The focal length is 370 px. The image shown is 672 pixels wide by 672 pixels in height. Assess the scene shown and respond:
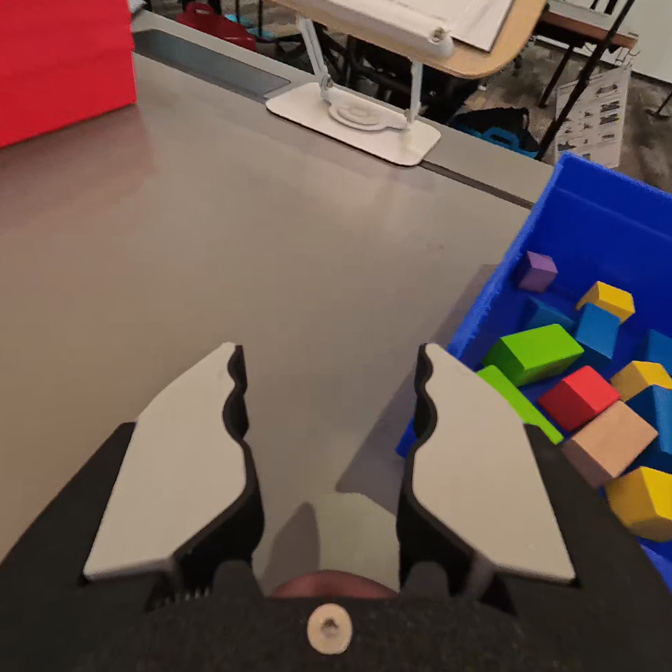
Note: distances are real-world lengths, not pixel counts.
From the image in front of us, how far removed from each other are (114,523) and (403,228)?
1.271 feet

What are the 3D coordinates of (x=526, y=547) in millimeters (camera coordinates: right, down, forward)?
(33, 37, 60)

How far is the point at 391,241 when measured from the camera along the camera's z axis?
15.12 inches

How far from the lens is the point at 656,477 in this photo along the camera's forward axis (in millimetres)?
207

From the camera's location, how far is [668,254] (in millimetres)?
325

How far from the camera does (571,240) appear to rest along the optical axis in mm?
354

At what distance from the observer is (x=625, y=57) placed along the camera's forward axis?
179.0cm

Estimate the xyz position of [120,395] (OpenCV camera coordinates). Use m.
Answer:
(-0.129, 0.037, 0.217)

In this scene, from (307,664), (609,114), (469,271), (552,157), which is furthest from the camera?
(552,157)

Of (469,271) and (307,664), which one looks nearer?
(307,664)

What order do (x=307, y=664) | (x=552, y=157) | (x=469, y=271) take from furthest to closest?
1. (x=552, y=157)
2. (x=469, y=271)
3. (x=307, y=664)

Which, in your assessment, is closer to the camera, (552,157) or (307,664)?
(307,664)

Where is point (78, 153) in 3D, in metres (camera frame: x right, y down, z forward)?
(-0.251, -0.173, 0.379)

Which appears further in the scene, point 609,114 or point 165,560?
point 609,114

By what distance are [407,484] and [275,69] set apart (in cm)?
74.8

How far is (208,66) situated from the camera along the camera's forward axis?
600 mm

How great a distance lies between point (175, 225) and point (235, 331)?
0.439 feet

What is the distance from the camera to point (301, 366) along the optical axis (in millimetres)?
257

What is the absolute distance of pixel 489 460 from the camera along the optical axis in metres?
0.08

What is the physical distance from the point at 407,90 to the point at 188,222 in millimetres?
1635

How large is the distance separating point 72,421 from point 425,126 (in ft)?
2.02

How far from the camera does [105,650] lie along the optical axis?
0.04 metres

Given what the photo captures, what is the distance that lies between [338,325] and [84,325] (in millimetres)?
174
